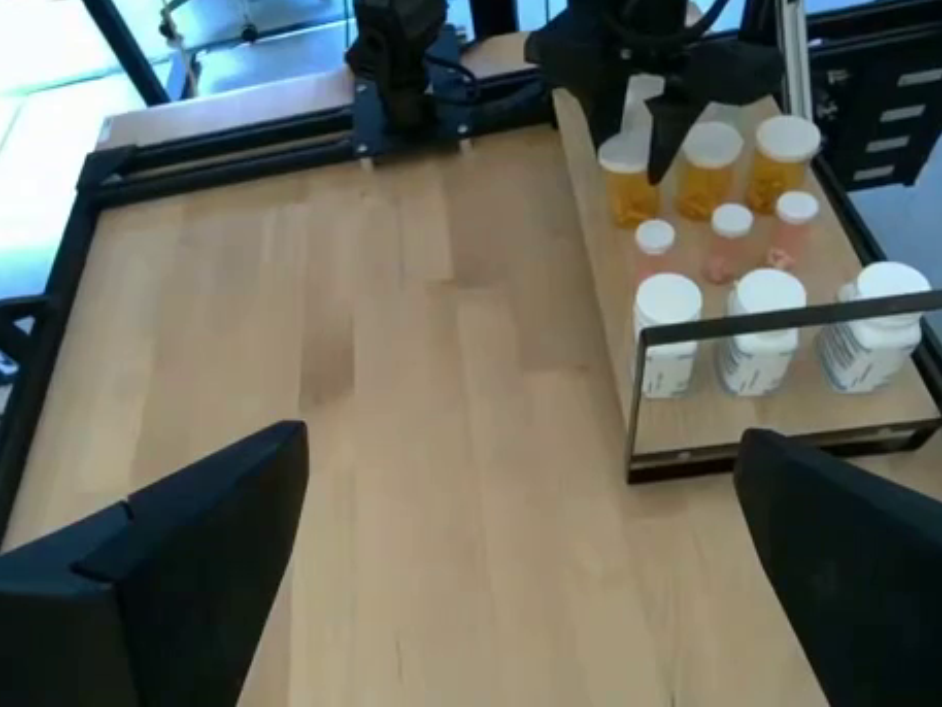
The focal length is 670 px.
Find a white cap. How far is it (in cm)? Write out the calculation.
Location: (790, 132)
Edges: (757, 139), (819, 139)
Apparent size = 819 - 757 = 62 px
Real size ≈ 4.3 cm
Distance = focal length · real size / apparent size = 670 · 4.3 / 62 = 46.5 cm
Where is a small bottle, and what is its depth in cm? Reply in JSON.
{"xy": [734, 219], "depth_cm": 46.3}
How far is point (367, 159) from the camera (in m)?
0.716
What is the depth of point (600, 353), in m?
0.543
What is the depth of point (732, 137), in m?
0.505
